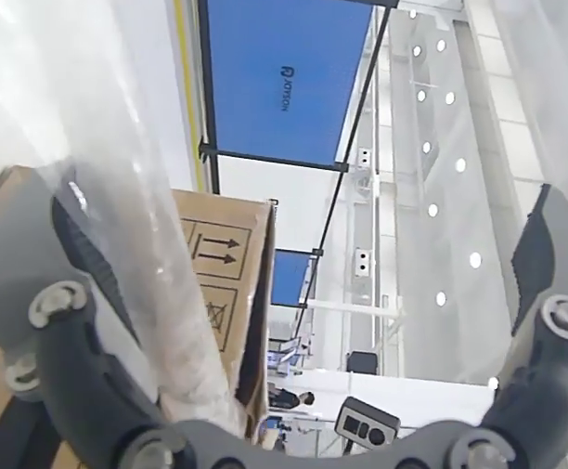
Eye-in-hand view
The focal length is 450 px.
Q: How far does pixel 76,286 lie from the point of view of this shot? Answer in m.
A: 0.09 meters.
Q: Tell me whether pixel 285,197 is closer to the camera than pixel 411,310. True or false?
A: True.
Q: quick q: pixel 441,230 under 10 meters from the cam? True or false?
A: True.
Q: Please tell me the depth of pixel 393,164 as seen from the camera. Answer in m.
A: 7.76 meters.
